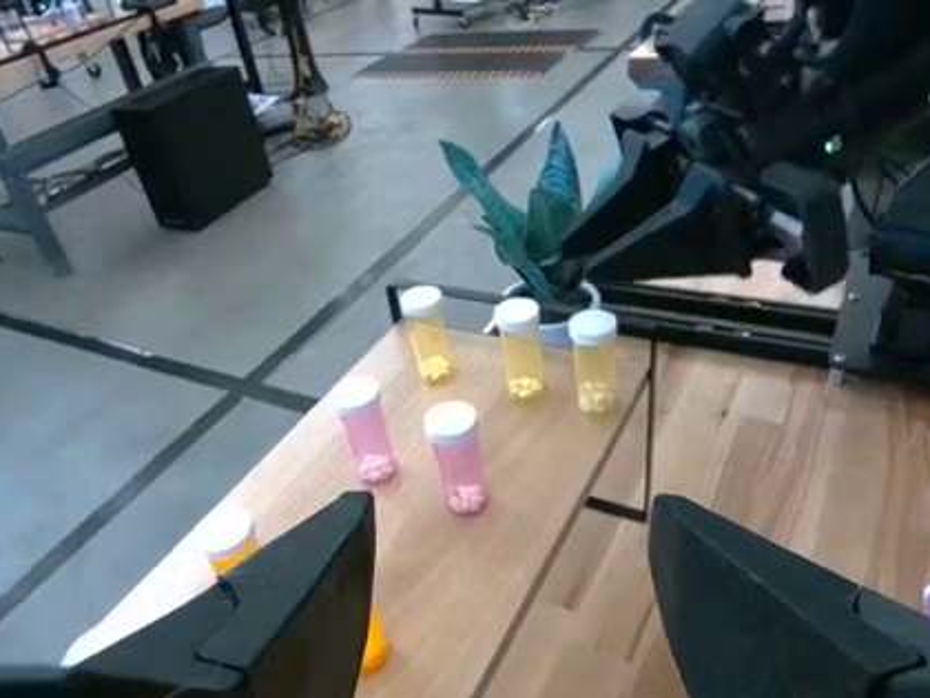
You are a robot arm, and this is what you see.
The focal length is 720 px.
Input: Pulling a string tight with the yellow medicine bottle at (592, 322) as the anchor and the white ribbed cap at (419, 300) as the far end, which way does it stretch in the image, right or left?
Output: left
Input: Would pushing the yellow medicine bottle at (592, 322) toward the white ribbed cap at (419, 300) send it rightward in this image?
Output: no
